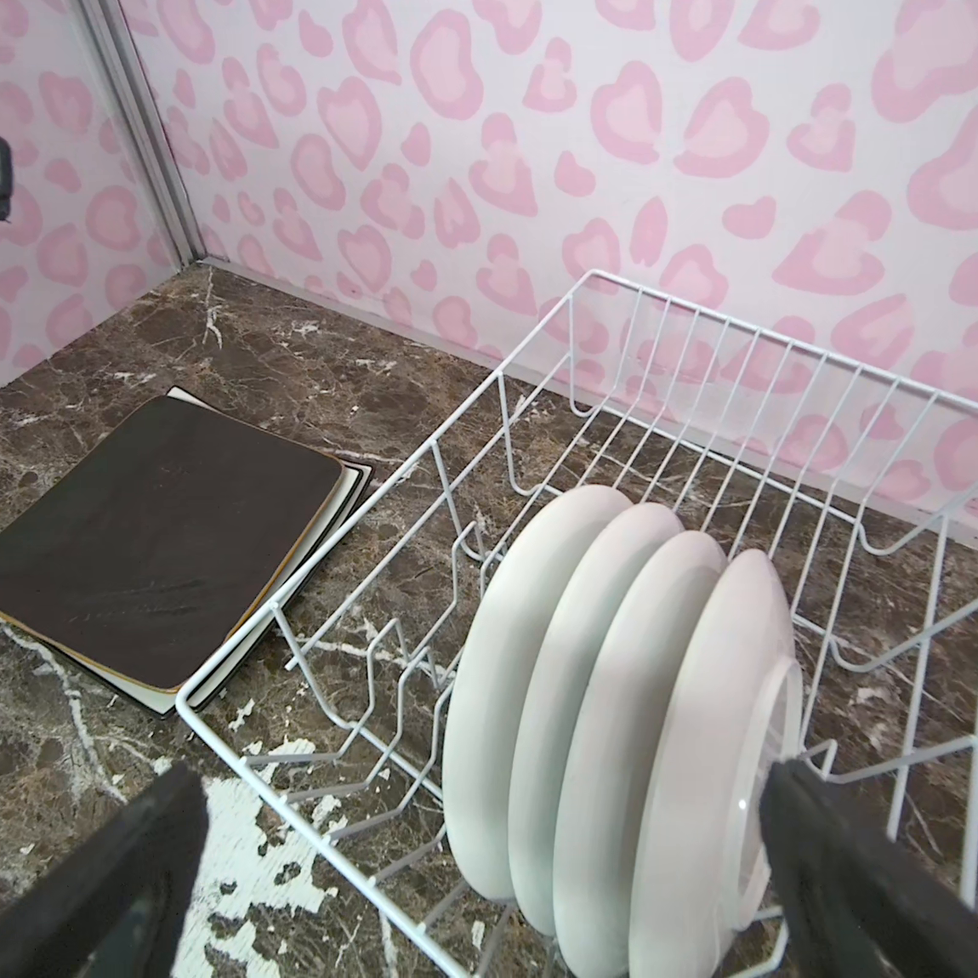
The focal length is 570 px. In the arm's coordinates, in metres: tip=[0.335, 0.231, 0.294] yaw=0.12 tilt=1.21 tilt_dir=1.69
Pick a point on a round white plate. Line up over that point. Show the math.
Round white plate: pixel (545, 554)
Spot straight below the gripper: (480, 955)
Error right in the image ≈ 0.030 m
Error up in the image ≈ 0.111 m
Image right, in the arm's axes = (cos(yaw), sin(yaw)) = (cos(0.12), sin(0.12)) = (0.993, 0.120)
Image up, in the arm's axes = (-sin(yaw), cos(yaw)) = (-0.120, 0.993)
Move = error right × image right + error up × image up = 0.030 × (0.993, 0.120) + 0.111 × (-0.120, 0.993) = (0.016, 0.114) m
New position = tip + move = (0.335, 0.231) + (0.016, 0.114) = (0.351, 0.345) m
Length of the move = √(0.016² + 0.114²) = 0.115 m
Lined up before the move (within 0.02 m)? 0.115 ≥ 0.02, so no
